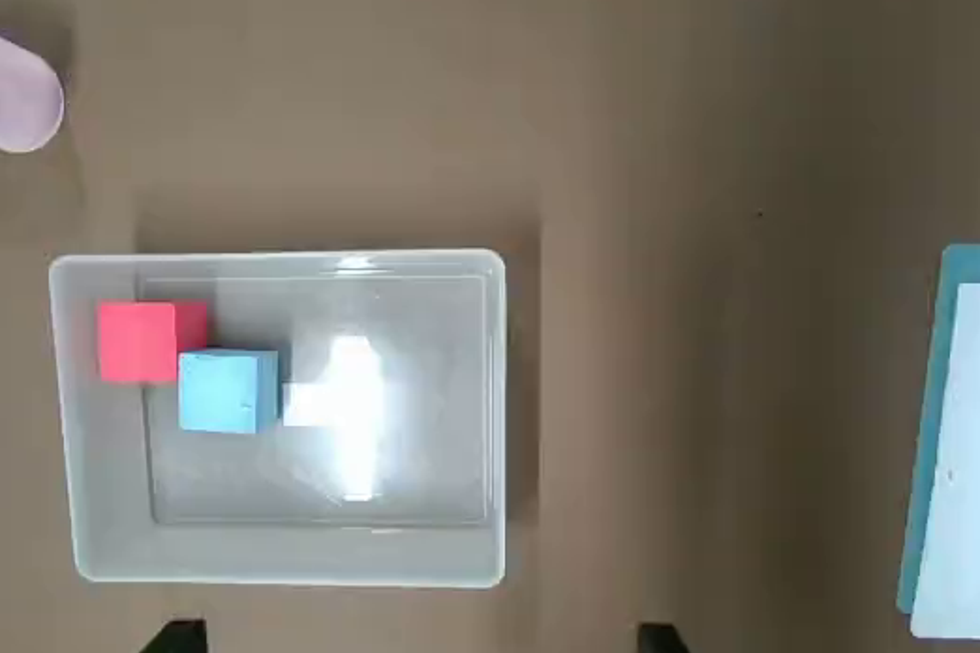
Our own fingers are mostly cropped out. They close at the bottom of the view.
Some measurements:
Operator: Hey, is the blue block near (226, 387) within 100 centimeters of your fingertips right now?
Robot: yes
